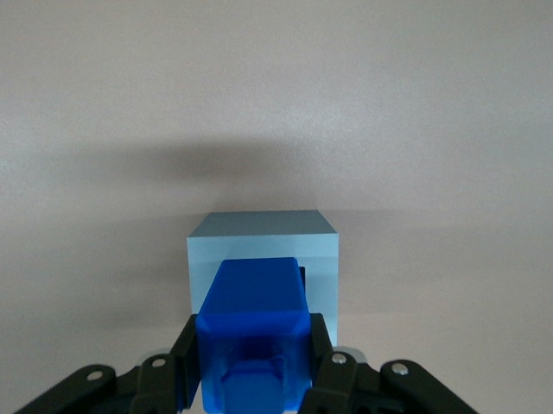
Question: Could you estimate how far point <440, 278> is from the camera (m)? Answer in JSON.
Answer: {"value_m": 0.293}

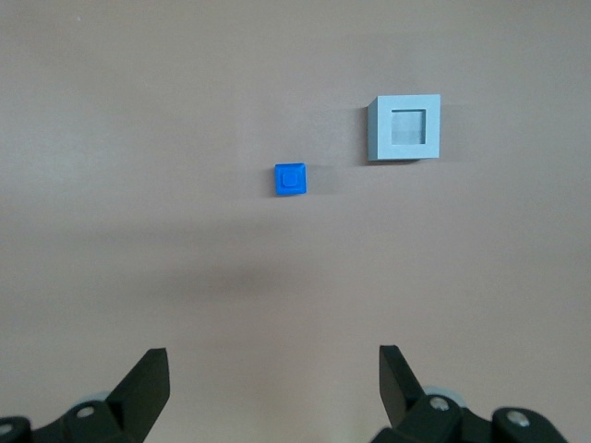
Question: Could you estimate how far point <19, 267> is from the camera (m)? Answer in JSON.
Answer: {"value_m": 0.628}

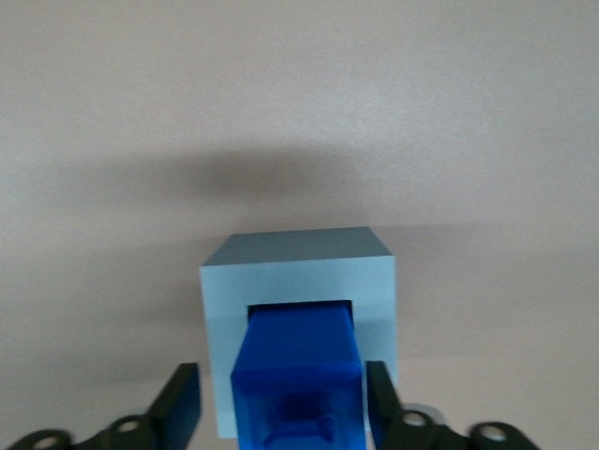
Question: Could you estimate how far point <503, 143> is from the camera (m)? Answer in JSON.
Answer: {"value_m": 0.253}

